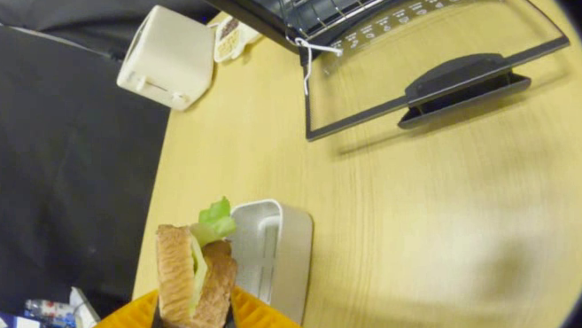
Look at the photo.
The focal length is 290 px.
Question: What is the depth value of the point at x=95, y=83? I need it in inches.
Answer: 29.3

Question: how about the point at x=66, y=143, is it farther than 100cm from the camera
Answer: Nope.

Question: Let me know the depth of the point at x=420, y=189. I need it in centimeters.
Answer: 22.1

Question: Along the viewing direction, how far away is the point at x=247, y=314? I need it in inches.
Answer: 4.3

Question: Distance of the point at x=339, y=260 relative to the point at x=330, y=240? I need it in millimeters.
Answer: 23

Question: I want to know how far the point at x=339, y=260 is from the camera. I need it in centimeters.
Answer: 24.8

